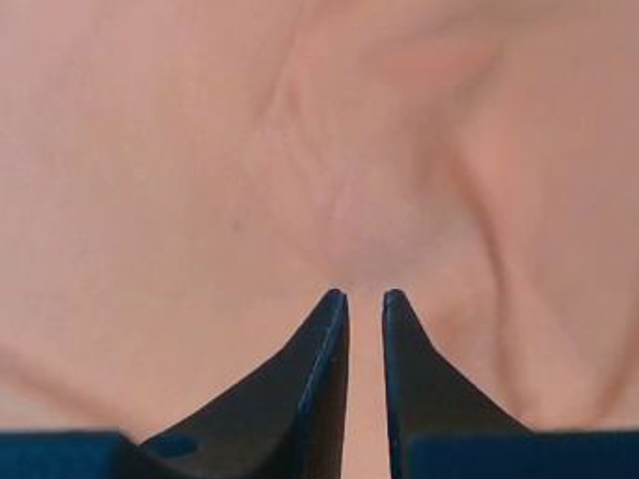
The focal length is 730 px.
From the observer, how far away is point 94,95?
0.742 ft

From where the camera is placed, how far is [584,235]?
19.9cm

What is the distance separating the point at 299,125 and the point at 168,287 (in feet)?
0.247

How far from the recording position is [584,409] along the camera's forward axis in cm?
22.2

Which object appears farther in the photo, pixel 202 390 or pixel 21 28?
pixel 202 390

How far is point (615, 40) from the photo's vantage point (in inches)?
6.86

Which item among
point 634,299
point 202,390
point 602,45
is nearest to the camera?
point 602,45

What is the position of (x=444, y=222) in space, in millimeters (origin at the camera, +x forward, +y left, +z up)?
(210, -36, 5)

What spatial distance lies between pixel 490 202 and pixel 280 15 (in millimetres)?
78

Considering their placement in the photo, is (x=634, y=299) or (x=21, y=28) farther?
(x=21, y=28)

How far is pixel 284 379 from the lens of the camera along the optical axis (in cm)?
9.9

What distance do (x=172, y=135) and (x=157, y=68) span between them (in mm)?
20

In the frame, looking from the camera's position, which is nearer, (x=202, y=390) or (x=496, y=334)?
(x=496, y=334)

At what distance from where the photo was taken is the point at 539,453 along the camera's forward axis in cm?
3.3

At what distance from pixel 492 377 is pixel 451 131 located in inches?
3.15

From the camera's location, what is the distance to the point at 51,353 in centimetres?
27.5

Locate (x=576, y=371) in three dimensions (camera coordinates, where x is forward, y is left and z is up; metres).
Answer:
(0.218, -0.078, -0.040)

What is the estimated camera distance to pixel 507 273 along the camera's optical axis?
8.29 inches

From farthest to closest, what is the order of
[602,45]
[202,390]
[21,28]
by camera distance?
1. [202,390]
2. [21,28]
3. [602,45]

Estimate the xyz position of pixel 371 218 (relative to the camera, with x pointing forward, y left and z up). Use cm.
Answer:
(21.6, -1.6, 0.6)

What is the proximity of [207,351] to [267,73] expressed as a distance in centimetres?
10.0

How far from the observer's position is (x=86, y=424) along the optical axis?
284mm

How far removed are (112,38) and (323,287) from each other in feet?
0.317
